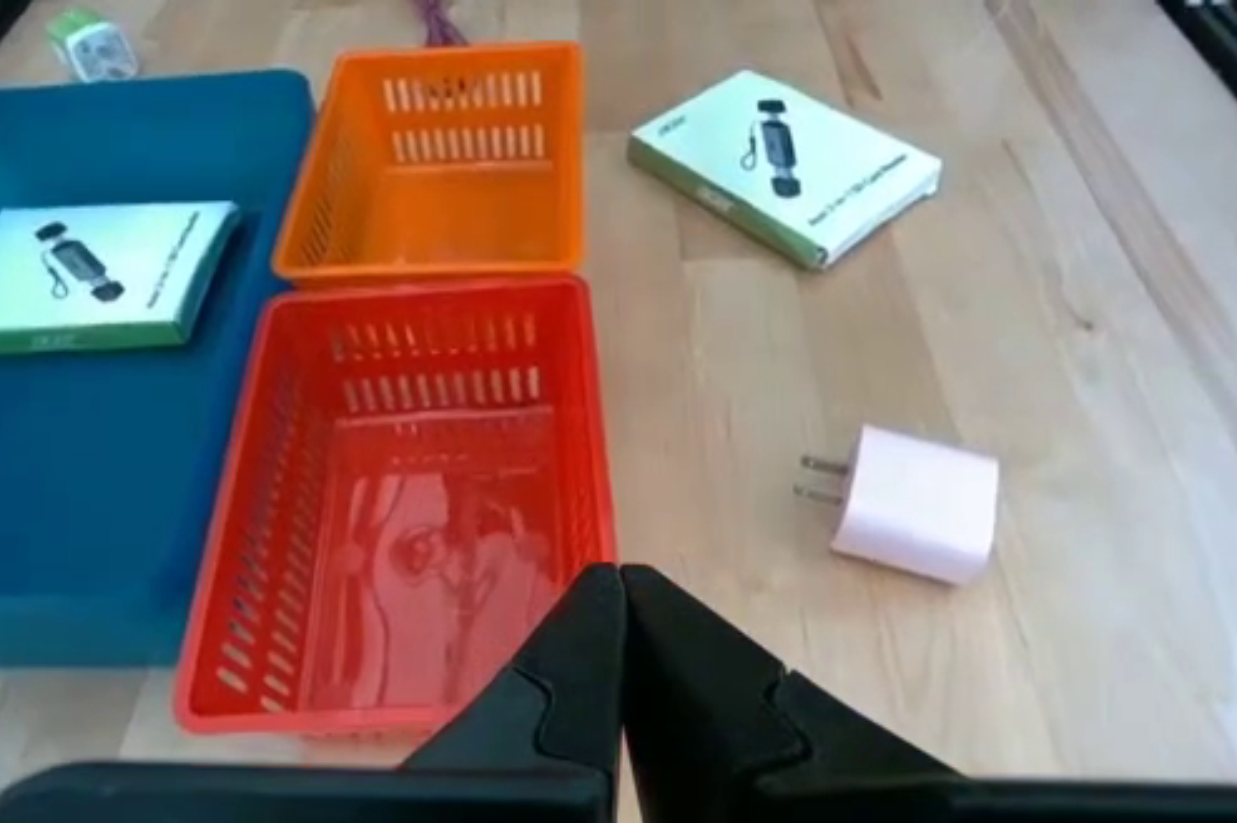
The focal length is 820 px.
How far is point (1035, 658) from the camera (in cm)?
24.4
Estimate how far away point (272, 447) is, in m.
0.27
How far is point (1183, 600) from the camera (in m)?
0.25
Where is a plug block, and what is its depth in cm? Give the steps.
Position in the image: (914, 503)
Edge pixels: (805, 476), (994, 527)
Apparent span = √((994 - 805)² + (527 - 476)²) = 196 px
Real span ≈ 6.2 cm
Depth = focal length · real span / apparent span = 820 · 6.2 / 196 = 25.9 cm
